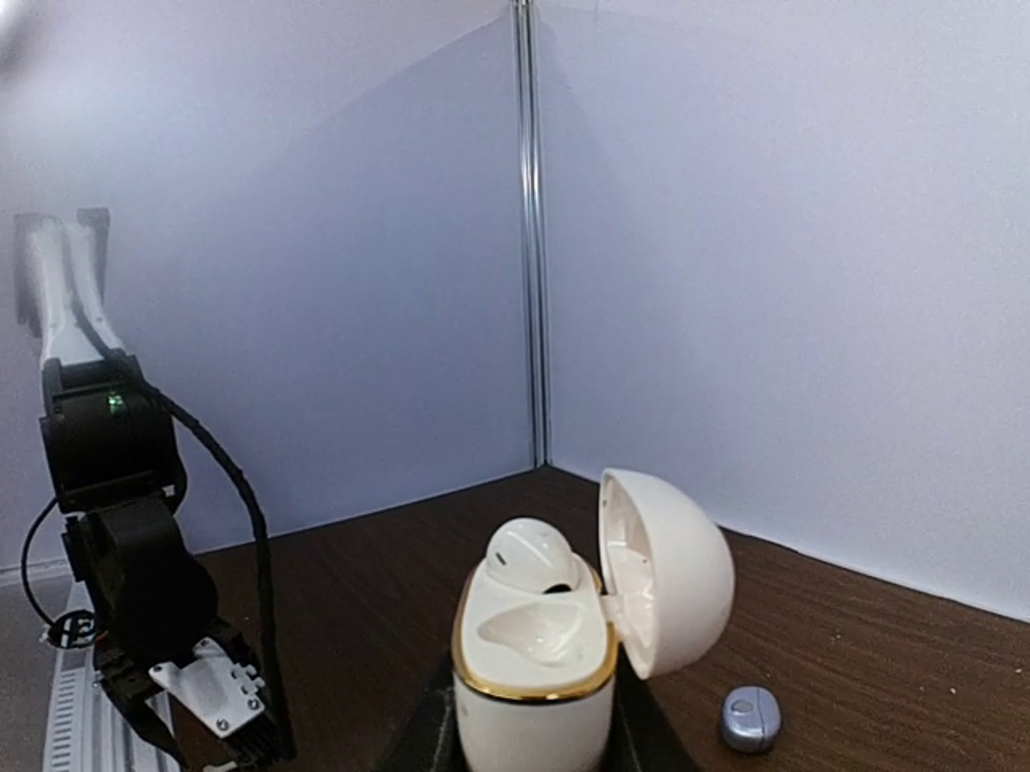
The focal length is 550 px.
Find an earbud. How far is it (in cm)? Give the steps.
Pixel: (531, 558)
Edges: (486, 555), (573, 555)
Span in pixels = 573 - 486 = 87 px
Real span ≈ 1.5 cm
Depth = focal length · real span / span in pixels = 550 · 1.5 / 87 = 9.5 cm
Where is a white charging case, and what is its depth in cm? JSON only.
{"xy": [535, 655], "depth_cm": 7.0}
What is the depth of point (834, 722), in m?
0.332
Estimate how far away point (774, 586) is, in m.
0.554
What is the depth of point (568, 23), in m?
0.851
